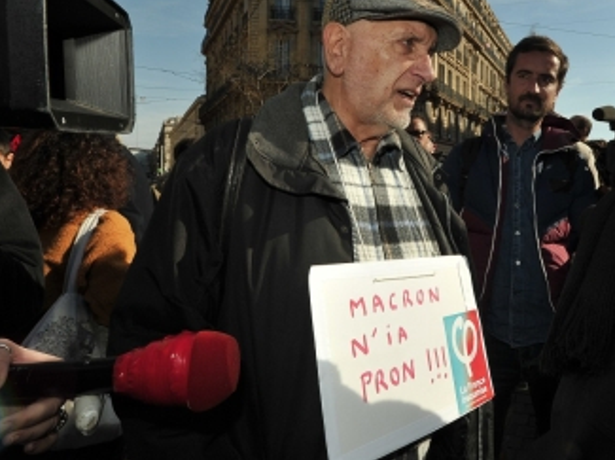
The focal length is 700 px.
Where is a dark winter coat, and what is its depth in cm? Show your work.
Position in the image: (549, 197)
Edge pixels: (477, 298), (562, 118)
Span in pixels = √((562 - 477)² + (298 - 118)²) = 199 px
Actual span ≈ 56.5 cm
Depth = focal length × actual span / span in pixels = 700 × 56.5 / 199 = 198.7 cm
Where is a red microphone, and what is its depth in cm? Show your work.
Position in the image: (140, 373)
Edge pixels: (0, 389), (239, 366)
Span in pixels = √((239 - 0)² + (389 - 366)²) = 240 px
Actual span ≈ 24.1 cm
Depth = focal length × actual span / span in pixels = 700 × 24.1 / 240 = 70.3 cm
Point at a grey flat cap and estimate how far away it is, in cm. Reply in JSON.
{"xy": [390, 8], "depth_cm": 127.7}
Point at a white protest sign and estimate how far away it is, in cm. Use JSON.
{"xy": [394, 353], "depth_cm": 108.8}
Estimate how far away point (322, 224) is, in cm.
112.4
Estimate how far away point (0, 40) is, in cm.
69.9
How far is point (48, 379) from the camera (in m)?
0.684
